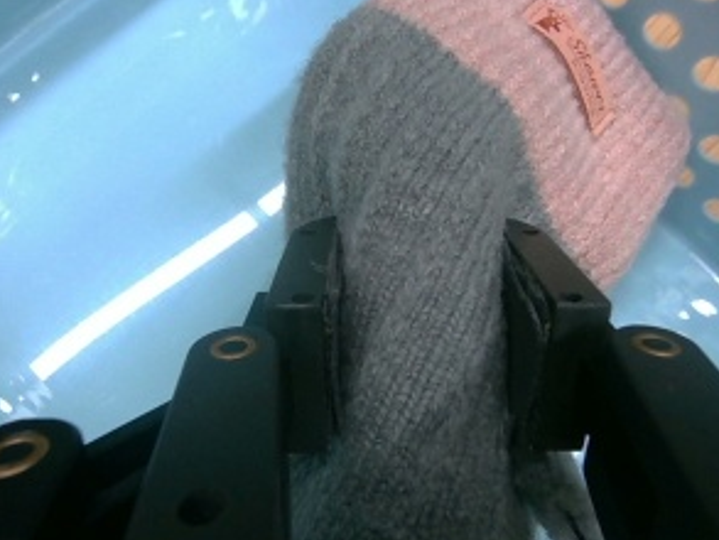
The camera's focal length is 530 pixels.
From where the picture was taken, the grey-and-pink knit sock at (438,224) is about 0.088m away.
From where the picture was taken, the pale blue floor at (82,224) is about 0.166m away.
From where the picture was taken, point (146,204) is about 0.167m away.
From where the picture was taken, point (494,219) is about 0.091m away.
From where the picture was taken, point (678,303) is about 0.161m away.
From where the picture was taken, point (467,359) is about 0.083m away.
